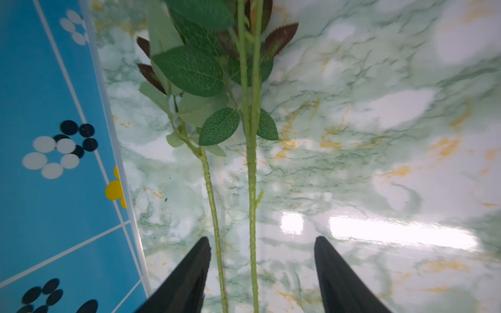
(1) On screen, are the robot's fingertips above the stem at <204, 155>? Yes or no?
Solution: no
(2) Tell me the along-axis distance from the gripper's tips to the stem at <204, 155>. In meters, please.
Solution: 0.076m
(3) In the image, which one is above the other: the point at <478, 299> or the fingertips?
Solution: the fingertips
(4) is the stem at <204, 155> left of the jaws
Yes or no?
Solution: yes
